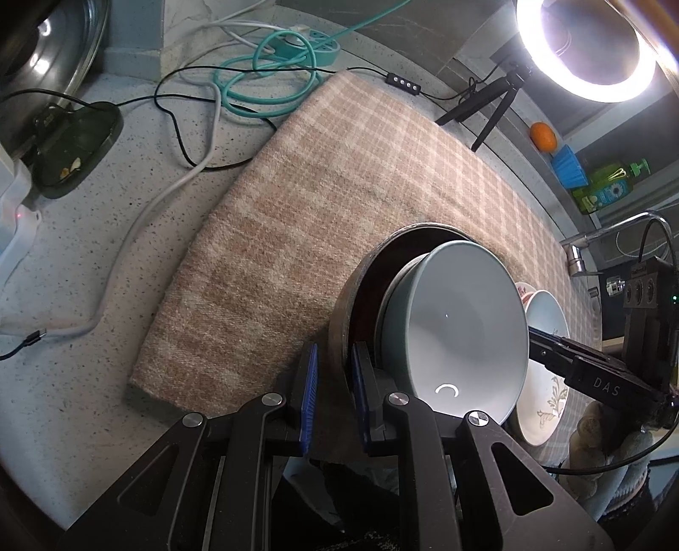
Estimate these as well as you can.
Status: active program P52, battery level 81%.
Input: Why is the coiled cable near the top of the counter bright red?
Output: The coiled cable is not red; it is turquoise.
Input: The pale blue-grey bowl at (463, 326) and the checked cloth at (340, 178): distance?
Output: approximately 16.2 cm
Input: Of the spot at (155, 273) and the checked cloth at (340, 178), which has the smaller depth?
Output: the spot at (155, 273)
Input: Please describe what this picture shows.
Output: A black gripper is positioned over stacked bowls on a checked cloth on a speckled kitchen counter, with cables, a lit ring light and a sink area around them.
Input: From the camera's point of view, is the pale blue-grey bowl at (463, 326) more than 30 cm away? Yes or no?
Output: no
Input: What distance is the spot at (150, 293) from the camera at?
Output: approximately 16.9 cm
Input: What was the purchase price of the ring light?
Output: The photo cannot show that.
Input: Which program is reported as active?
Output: The active program is P52.
